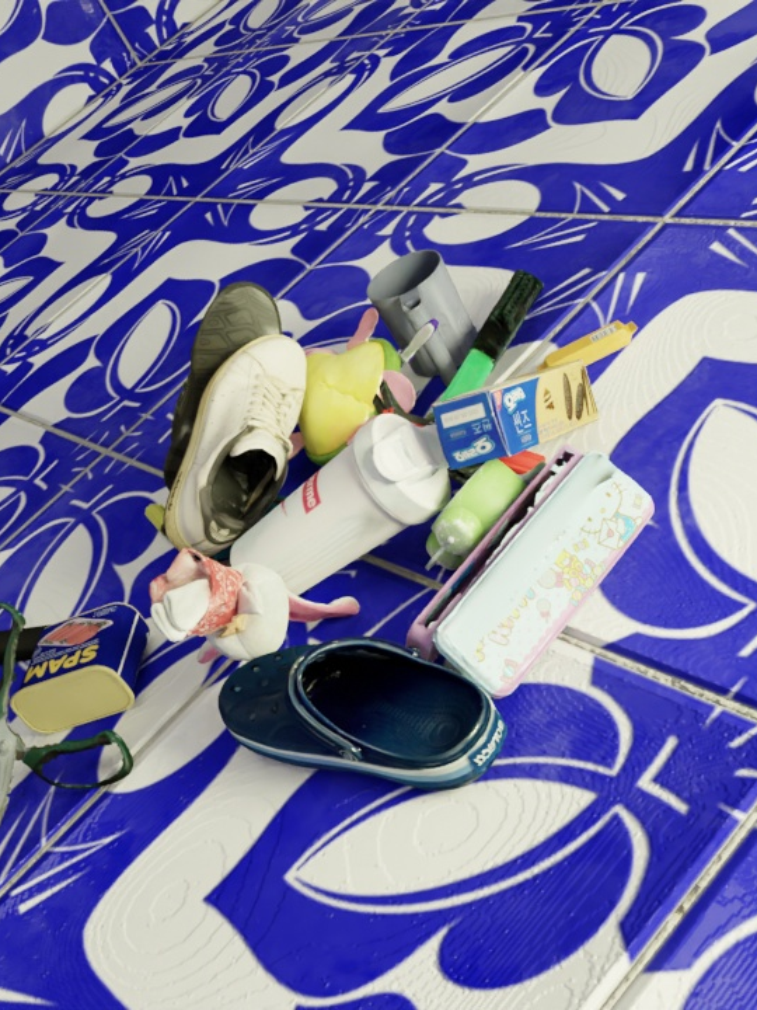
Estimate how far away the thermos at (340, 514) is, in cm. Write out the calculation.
Opposite edges: (275, 572), (434, 427)
Physical span across the view ≈ 18.3 cm
Span in the image = √((434 - 275)² + (572 - 427)²) = 215 px
Focal length ≈ 1290 px
Depth = focal length · physical span / span in the image = 1290 · 18.3 / 215 = 109.8 cm
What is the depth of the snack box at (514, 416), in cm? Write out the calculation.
Opposite edges: (438, 441), (593, 392)
Physical span across the view ≈ 13.4 cm
Span in the image = √((593 - 438)² + (441 - 392)²) = 163 px
Depth = focal length · physical span / span in the image = 1290 · 13.4 / 163 = 106.0 cm
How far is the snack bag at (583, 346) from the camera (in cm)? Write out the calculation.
Opposite edges: (539, 370), (634, 323)
Physical span across the view ≈ 9.9 cm
Span in the image = √((634 - 539)² + (370 - 323)²) = 106 px
Depth = focal length · physical span / span in the image = 1290 · 9.9 / 106 = 120.5 cm
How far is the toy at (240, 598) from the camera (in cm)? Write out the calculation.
Opposite edges: (162, 573), (353, 616)
Physical span across the view ≈ 15.9 cm
Span in the image = √((353 - 162)² + (616 - 573)²) = 196 px
Depth = focal length · physical span / span in the image = 1290 · 15.9 / 196 = 104.6 cm
